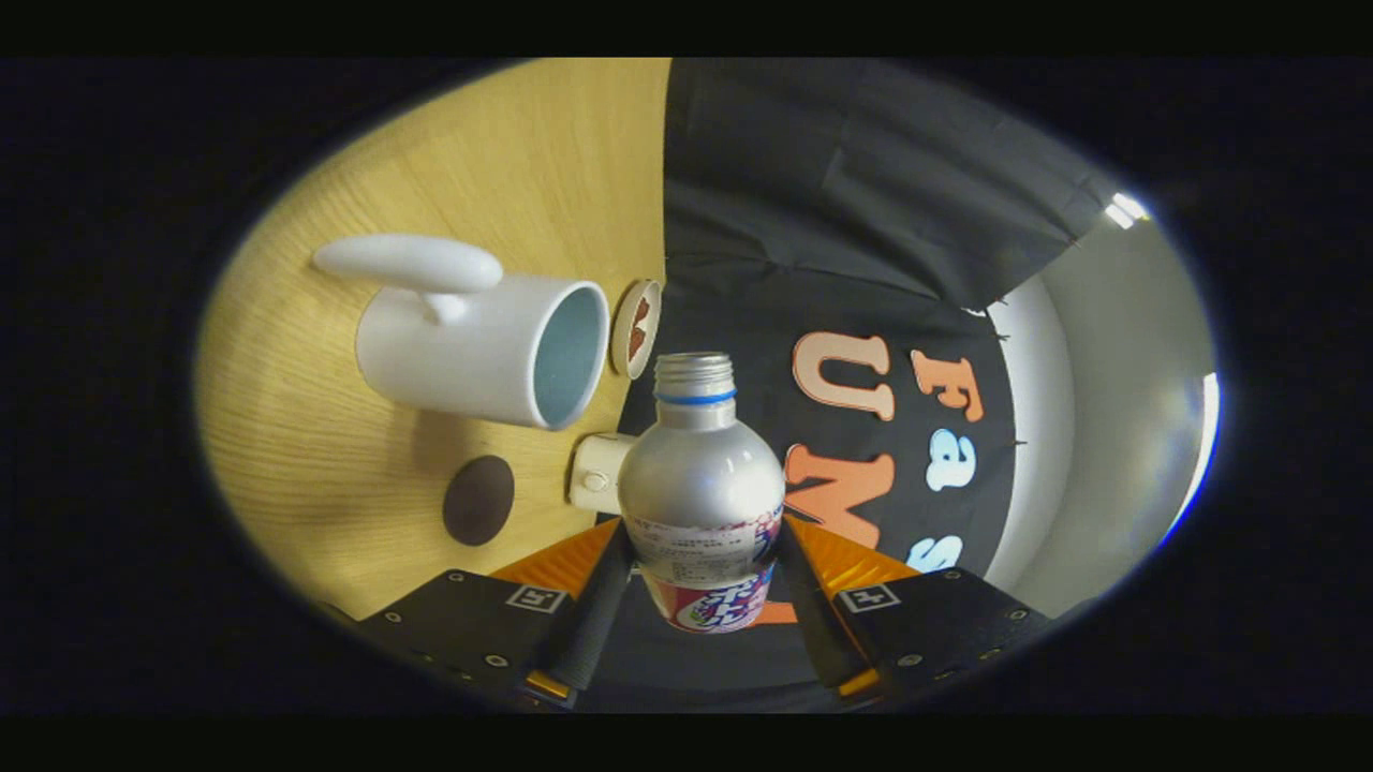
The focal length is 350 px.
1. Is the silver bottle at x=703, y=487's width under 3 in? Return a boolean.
True
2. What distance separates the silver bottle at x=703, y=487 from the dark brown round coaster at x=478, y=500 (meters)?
Around 0.212 m
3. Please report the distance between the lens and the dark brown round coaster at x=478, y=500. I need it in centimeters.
Around 22.1 cm
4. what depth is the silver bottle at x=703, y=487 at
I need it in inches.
Around 4.2 in
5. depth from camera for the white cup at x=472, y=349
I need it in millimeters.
Around 93 mm
